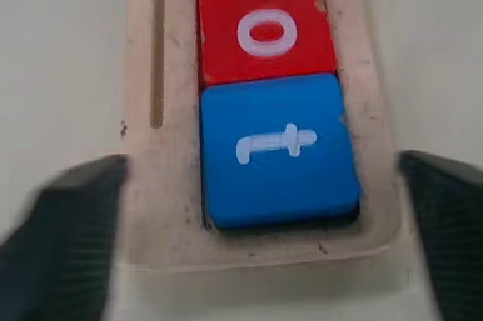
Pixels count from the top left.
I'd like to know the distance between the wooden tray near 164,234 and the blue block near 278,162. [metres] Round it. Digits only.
0.03
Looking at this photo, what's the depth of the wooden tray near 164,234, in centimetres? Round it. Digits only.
10
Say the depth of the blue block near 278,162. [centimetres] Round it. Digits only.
10
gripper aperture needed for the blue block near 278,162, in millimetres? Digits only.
30
